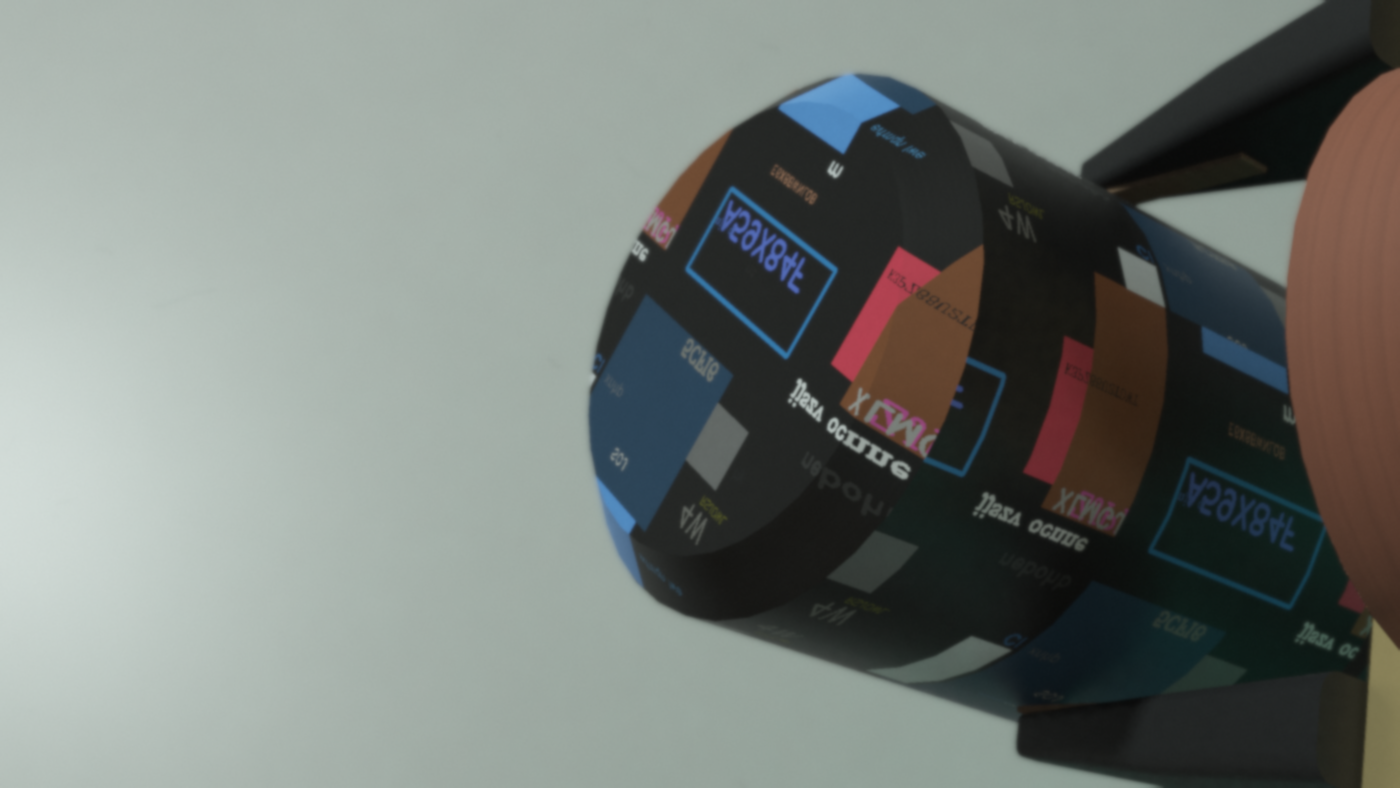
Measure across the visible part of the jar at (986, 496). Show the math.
Actual span ≈ 6.4 cm
Opposite edges: (923, 692), (1088, 180)
Span in the image = √((1088 − 923)² + (692 − 180)²) = 538 px
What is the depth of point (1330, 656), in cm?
27.9
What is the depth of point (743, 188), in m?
0.267
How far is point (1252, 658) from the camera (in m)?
0.274
